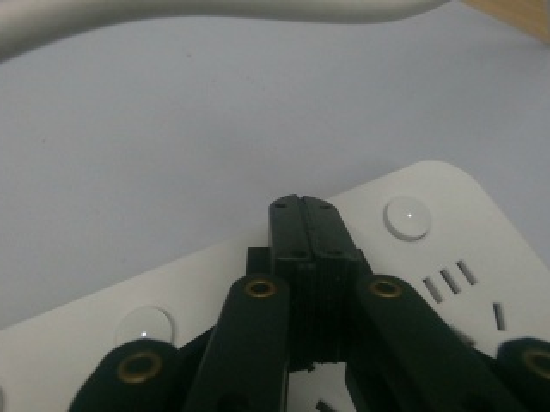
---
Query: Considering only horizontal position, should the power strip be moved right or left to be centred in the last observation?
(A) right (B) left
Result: (B) left
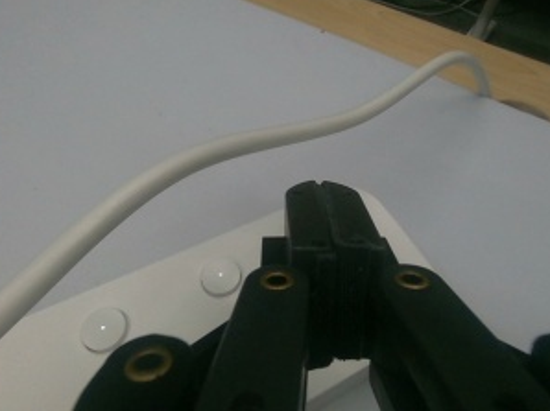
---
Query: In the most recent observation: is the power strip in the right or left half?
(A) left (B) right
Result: (A) left
